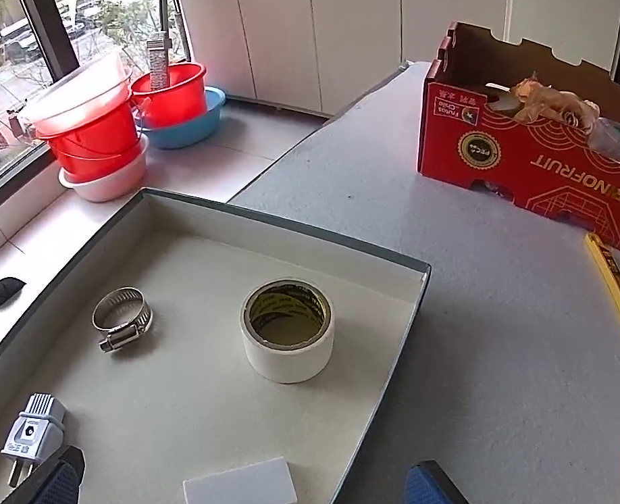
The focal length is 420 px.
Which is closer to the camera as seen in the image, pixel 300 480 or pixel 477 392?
pixel 300 480

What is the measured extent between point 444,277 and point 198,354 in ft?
0.531

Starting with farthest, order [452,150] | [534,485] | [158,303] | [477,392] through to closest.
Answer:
[452,150] → [158,303] → [477,392] → [534,485]

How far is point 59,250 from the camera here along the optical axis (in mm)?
1104

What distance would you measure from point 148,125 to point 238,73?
397mm

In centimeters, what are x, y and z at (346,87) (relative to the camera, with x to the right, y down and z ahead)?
(13.3, -53.9, 128.6)

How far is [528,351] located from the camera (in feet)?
0.732

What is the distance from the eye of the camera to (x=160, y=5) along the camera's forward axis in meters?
1.207

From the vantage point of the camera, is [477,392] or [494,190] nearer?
[477,392]

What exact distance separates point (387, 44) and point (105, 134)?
860 mm

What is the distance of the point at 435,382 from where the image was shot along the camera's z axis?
21.1cm

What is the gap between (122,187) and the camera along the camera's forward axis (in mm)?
1243

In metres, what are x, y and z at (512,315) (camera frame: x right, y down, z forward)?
(0.130, 0.033, 0.242)

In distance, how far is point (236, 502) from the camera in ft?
0.505

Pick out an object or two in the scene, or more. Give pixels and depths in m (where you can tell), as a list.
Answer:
- red corrugated cardboard box (568, 165): 0.270 m
- upright white tape roll (288, 340)
- speckled grey table (494, 317): 0.241 m
- flat white rectangular block (240, 492): 0.157 m
- ridged steel hose clamp (122, 317): 0.234 m

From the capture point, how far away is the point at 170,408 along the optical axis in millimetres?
195

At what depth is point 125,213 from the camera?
27.1 cm

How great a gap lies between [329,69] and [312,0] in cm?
24.4
